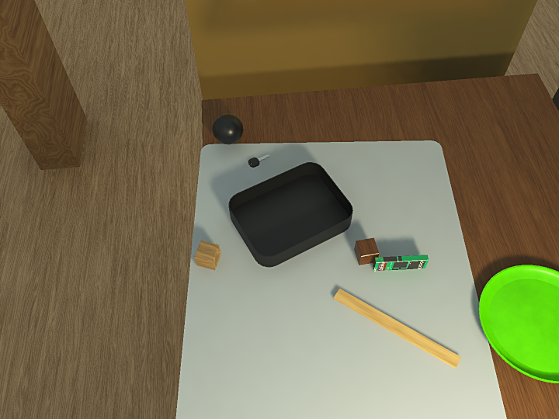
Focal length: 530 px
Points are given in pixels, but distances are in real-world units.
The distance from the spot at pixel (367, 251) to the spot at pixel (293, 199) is 17cm.
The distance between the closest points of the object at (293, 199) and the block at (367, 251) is 4cm.
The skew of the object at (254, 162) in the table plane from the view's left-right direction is 30°.
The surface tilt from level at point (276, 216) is 0°.
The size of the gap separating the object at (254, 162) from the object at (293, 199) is 6cm.
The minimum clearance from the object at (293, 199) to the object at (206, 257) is 4cm.
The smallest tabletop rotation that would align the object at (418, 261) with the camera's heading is 88°.
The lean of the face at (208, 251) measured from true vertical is 90°.
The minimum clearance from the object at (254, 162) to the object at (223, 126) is 4cm.
